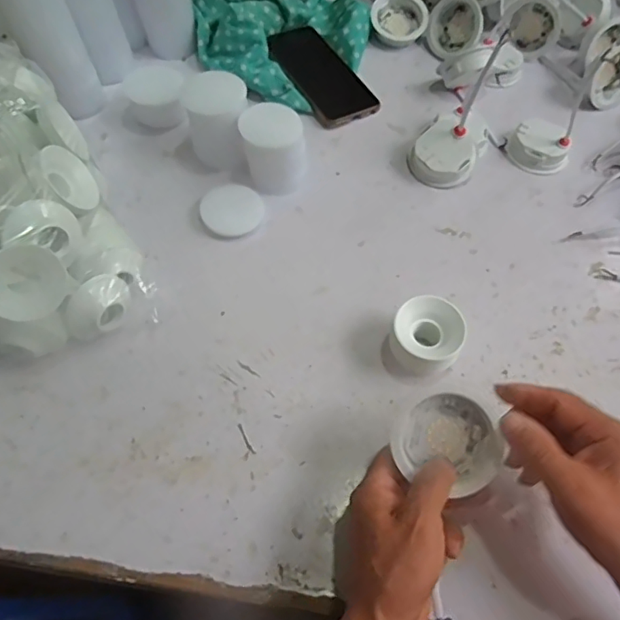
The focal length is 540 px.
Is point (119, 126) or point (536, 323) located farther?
point (119, 126)

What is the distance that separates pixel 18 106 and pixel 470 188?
42.6 cm

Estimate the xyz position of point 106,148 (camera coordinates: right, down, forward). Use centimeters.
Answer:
(-21.8, -17.3, 57.8)

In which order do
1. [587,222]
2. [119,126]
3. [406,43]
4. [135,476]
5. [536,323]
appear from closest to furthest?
[135,476] → [536,323] → [587,222] → [119,126] → [406,43]

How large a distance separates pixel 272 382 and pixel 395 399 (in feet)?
0.337

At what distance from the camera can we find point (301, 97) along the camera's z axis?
1.974 feet

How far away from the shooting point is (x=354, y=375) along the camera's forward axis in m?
0.455

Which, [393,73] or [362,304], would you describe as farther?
[393,73]

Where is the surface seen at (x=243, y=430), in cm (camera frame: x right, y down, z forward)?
(-5.2, 9.5, 42.8)

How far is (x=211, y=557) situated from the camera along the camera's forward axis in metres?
0.384

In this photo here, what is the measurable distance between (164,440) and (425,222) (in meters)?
0.317

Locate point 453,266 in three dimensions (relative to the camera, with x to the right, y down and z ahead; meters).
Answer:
(0.137, -0.042, 0.510)

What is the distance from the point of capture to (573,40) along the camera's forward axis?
2.242ft

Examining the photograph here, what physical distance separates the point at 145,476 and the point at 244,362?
115mm

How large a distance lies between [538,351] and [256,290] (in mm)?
256

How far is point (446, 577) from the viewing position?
0.377 m

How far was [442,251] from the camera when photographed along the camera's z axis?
1.707 ft

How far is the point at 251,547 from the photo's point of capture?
1.271ft

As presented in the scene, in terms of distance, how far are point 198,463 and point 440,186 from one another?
0.362m

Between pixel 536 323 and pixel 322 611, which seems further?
pixel 536 323

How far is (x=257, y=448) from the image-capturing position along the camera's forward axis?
42.2cm

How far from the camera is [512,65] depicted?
652 mm

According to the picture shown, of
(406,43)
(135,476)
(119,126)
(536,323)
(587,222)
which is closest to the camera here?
(135,476)
